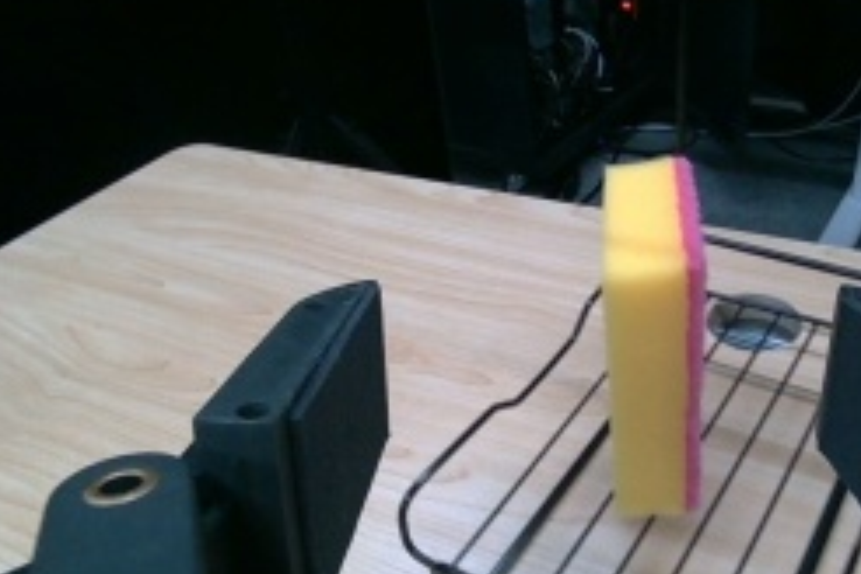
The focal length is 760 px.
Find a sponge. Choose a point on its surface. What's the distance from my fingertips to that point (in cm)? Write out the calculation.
Where the fingertips would meet: pixel (601, 355), depth ≈ 11.2 cm
Sponge: pixel (652, 218), depth ≈ 23.4 cm
Ahead = object depth - fingertip depth = 23.4 - 11.2 = 12.2 cm
Right of the fingertips ≈ 2.5 cm
Down from the fingertips ≈ -3.5 cm
Distance = √(ahead² + right² + down²) = √(12.2² + 2.5² + (-3.5)²) = 12.9 cm
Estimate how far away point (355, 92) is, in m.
1.68
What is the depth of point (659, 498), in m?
0.27
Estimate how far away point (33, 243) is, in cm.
58.1
